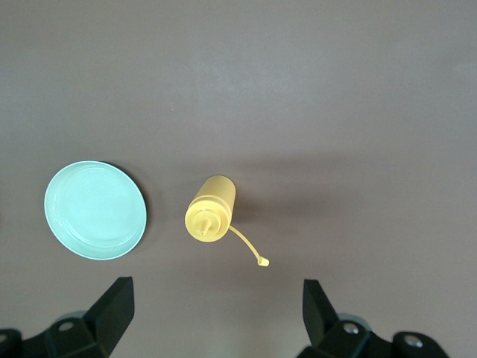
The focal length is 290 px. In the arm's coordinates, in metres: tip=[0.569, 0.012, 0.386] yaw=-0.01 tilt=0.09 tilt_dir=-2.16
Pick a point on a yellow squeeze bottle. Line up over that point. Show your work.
Yellow squeeze bottle: pixel (211, 209)
Going straight down, the gripper lands at: (242, 173)
Error right in the image: about -0.037 m
Error up in the image: about -0.021 m
Image right, in the arm's axes = (cos(yaw), sin(yaw)) = (cos(-0.01), sin(-0.01)) = (1.000, -0.010)
Image up, in the arm's axes = (-sin(yaw), cos(yaw)) = (0.010, 1.000)
Move = error right * image right + error up * image up = -0.037 * (1.000, -0.010) + (-0.021) * (0.010, 1.000) = (-0.037, -0.021) m
Goal = tip + move = (0.569, 0.012) + (-0.037, -0.021) = (0.532, -0.009) m
Length of the move = sqrt((-0.037)^2 + (-0.021)^2) = 0.043 m
Already lined up (within 0.02 m)? 0.043 >= 0.02, so no
